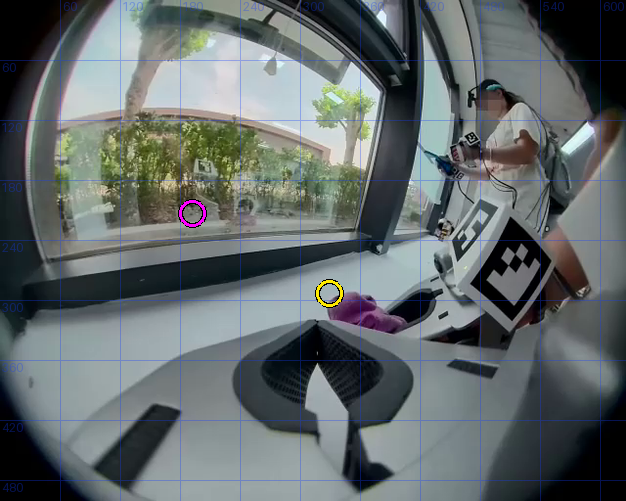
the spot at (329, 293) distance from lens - 26.1cm.
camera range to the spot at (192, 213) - 22.8cm.
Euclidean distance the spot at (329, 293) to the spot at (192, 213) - 29.8cm.
